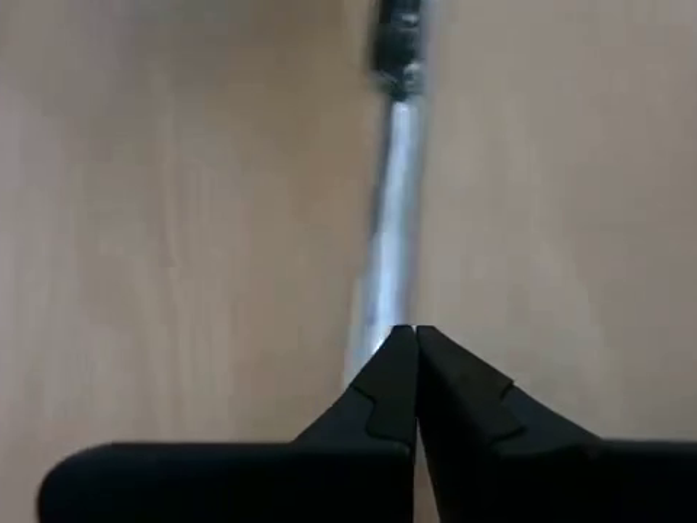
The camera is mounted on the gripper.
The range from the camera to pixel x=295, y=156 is 15 centimeters.
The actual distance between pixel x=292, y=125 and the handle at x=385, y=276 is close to 6 centimeters.
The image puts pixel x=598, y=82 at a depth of 14 centimeters.
